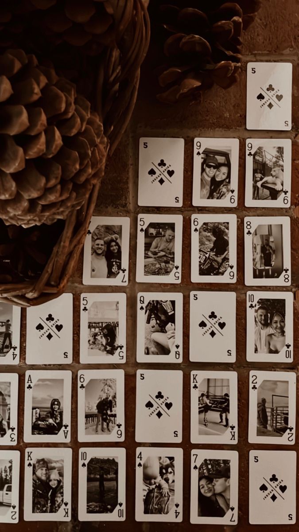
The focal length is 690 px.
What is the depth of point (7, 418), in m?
0.826
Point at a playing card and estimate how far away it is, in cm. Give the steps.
Location: (159, 484)
Endpoints: (158, 447), (159, 521)
Size in pixels = √((159 − 158)² + (521 − 447)²) = 74 px
Physical size ≈ 8.8 cm
Depth = focal length × physical size ÷ size in pixels = 690 × 8.8 ÷ 74 = 82.1 cm
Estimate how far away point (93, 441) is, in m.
0.826
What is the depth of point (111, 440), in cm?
82.6
